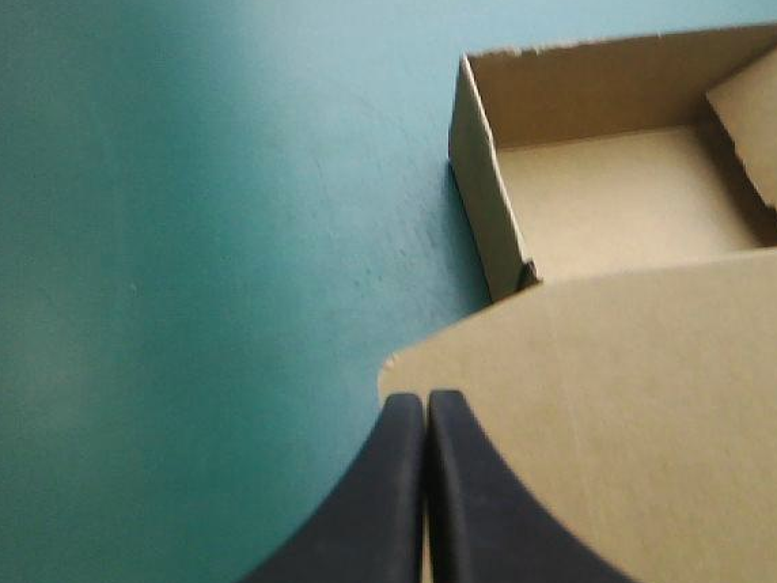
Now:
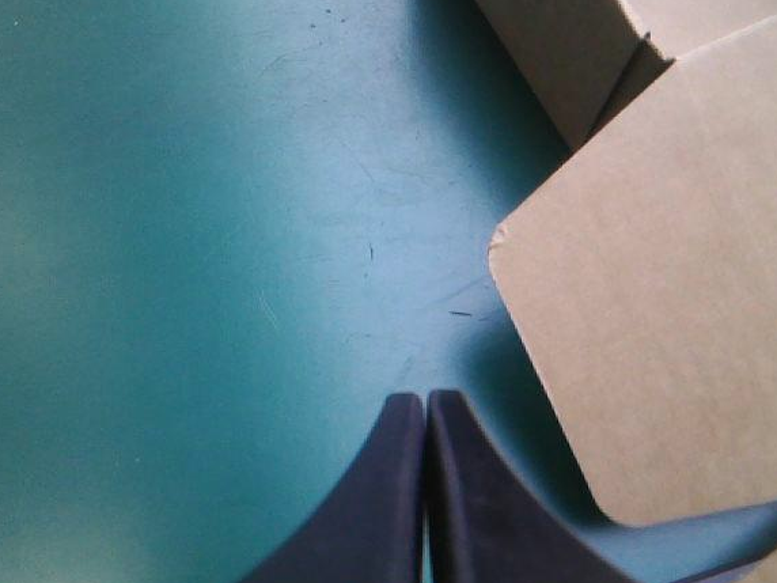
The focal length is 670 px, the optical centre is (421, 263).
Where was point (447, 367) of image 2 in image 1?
hidden
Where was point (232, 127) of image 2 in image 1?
[298, 363]
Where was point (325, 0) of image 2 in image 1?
[368, 257]
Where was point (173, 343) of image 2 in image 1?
[250, 547]
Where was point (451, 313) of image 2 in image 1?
hidden
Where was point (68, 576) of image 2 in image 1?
out of view
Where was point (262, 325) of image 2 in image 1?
hidden
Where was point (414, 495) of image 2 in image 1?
on the gripper
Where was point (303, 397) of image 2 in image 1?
out of view
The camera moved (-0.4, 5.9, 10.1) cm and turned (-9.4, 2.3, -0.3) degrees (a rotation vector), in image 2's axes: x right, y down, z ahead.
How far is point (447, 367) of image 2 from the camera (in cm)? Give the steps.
Match in image 1: hidden, so can't triangulate
Depth by eye ≈ 29.1 cm
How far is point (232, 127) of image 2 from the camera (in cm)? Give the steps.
Match in image 1: (298, 363)
Lens distortion: small
With the camera's turn undone = (298, 363) rotated by (9.4, -2.3, 0.3) degrees = (271, 252)
Shift in y = 252 − 127 = 125 px
Pixels from centre = 252 − 263 = -11 px
Depth = (focal length × move down − pixels from centre × move ahead) / shift = (670 × 5.9 − (-11) × 10.1) / 125 = (3953 − (-111.1)) / 125 = 4064.1 / 125 = 32.5 cm
